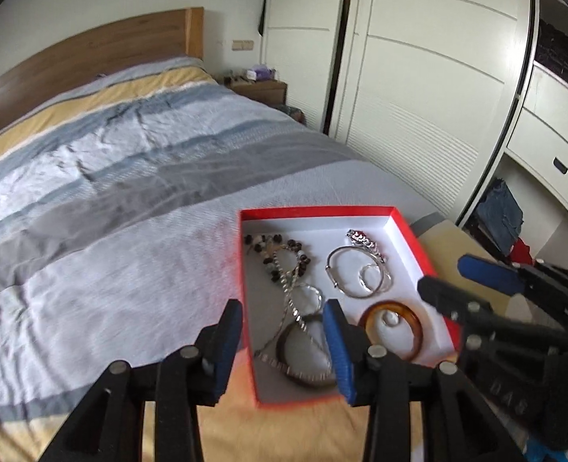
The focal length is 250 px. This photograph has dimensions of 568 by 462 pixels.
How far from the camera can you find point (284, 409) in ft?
0.535

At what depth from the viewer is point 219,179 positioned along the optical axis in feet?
1.223

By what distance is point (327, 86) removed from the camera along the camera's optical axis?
1214 millimetres

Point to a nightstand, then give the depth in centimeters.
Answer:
(263, 87), 140.8 centimeters

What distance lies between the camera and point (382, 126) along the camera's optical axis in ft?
3.428

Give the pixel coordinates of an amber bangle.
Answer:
(391, 305)

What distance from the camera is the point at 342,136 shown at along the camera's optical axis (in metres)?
1.289

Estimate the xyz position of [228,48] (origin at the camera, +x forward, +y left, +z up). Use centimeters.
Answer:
(140.7, 40.0, 134.3)

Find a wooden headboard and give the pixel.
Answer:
(87, 51)

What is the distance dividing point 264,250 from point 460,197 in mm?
945

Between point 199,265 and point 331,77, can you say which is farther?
point 331,77

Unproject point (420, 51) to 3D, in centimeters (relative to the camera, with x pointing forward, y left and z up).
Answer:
(69.1, -55.9, 74.4)

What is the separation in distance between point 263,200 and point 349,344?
273 millimetres

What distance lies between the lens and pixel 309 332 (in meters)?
0.214

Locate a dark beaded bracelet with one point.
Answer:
[275, 252]

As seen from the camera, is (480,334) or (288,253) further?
(288,253)

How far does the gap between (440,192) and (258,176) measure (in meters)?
0.887

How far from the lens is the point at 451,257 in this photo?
0.299 metres

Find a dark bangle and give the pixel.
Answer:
(283, 344)

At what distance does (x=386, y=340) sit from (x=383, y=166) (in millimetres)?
1084

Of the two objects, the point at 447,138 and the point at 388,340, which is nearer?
the point at 388,340

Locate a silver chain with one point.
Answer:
[288, 289]

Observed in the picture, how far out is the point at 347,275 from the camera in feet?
0.869
